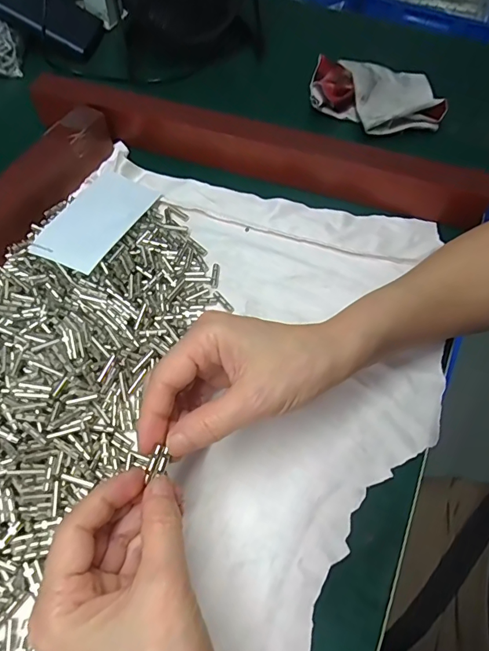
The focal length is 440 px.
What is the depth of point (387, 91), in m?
0.410
